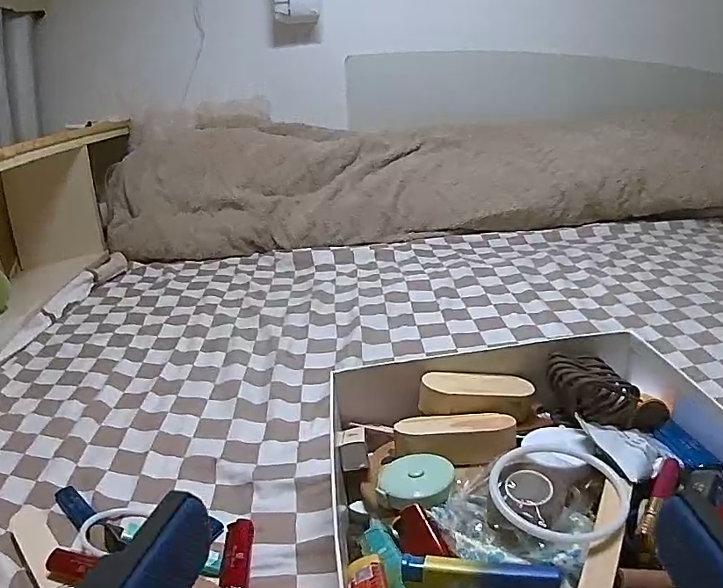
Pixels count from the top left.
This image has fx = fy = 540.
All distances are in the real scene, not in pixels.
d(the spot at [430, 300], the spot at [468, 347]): 0.162 metres.
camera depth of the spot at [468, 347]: 0.669 metres.
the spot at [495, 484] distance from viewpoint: 0.279 metres.
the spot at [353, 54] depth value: 1.311 metres.
